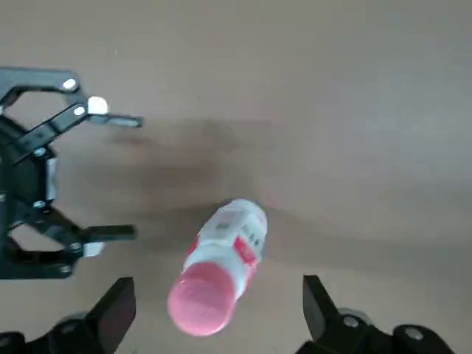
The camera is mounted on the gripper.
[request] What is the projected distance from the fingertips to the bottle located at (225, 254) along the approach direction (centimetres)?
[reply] 4.2
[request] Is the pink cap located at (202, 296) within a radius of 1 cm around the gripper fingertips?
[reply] Nope.
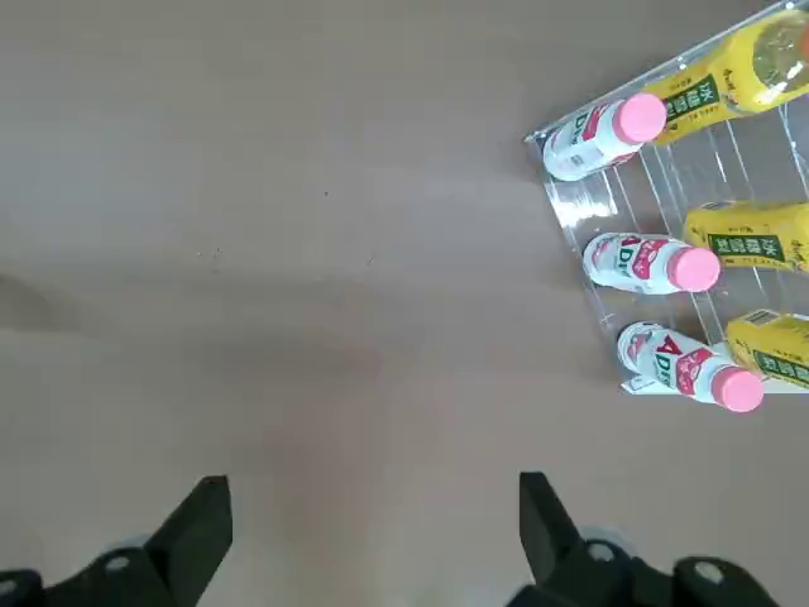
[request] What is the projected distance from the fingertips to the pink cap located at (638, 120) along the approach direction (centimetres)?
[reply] 27.6
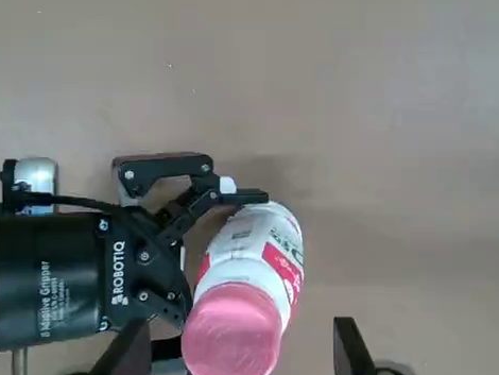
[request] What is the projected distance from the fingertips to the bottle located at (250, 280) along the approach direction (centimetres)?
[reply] 2.6
